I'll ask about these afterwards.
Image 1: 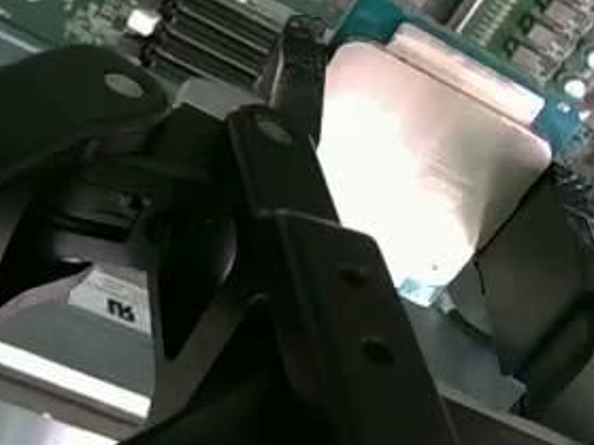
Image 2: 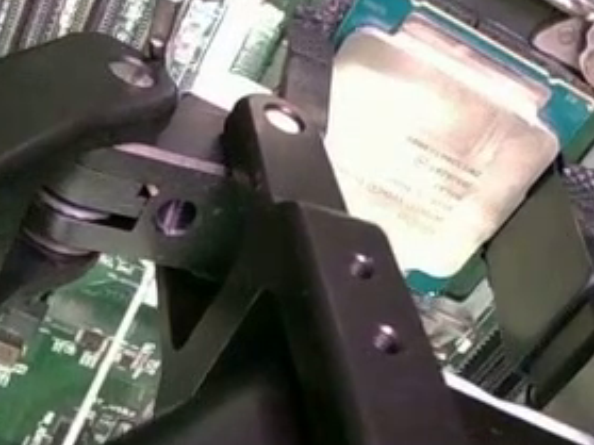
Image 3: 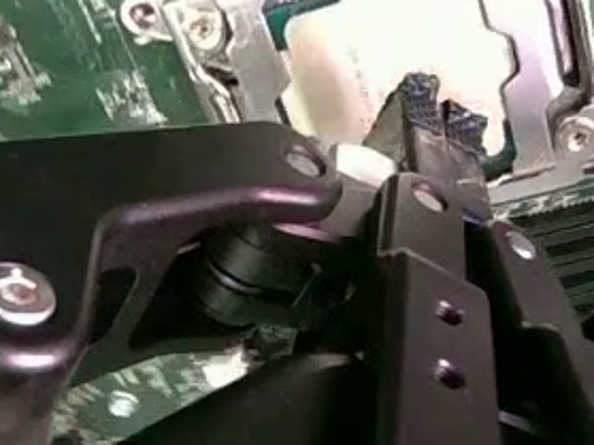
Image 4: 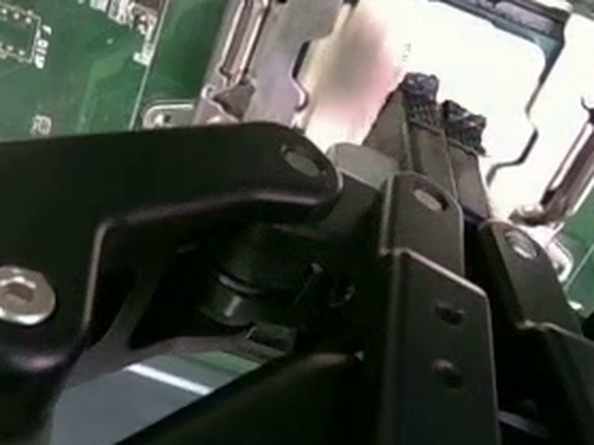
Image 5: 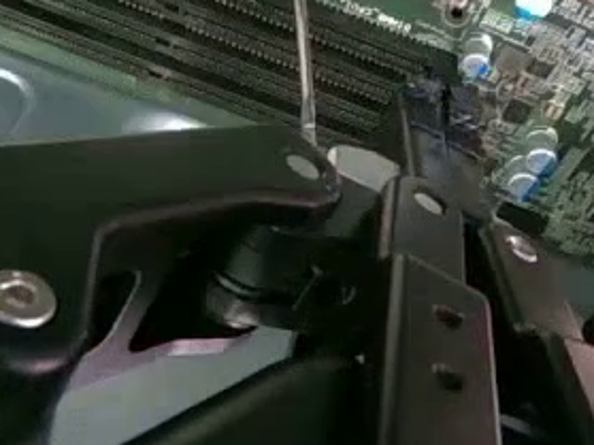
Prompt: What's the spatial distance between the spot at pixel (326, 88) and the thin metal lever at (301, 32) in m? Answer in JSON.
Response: {"value_m": 0.020}

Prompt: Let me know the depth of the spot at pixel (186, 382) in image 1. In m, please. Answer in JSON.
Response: {"value_m": 0.098}

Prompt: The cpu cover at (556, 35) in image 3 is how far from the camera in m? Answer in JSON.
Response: {"value_m": 0.168}

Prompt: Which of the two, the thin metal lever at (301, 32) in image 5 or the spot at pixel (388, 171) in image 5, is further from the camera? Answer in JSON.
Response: {"value": "thin metal lever at (301, 32) in image 5"}

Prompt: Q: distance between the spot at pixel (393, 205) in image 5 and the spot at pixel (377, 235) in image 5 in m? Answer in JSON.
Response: {"value_m": 0.007}

